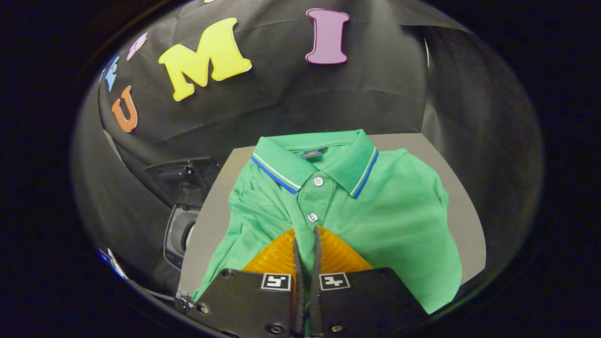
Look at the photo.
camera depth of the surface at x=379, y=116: 55 cm.
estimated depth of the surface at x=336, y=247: 10 cm.
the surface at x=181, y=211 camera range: 48 cm.
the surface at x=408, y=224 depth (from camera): 12 cm.
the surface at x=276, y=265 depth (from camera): 8 cm.
